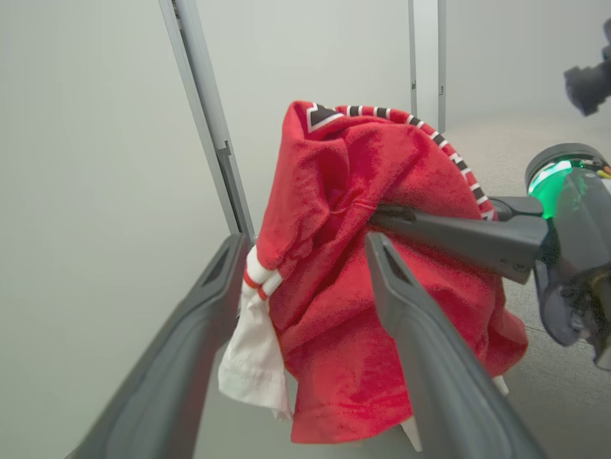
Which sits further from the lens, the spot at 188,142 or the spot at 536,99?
The spot at 536,99.

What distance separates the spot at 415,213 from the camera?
14.8 centimetres.

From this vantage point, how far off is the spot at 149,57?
56.0 centimetres.

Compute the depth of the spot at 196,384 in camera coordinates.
7.0 centimetres.

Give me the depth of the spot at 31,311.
50.1 centimetres.

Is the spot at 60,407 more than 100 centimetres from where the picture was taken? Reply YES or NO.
NO.

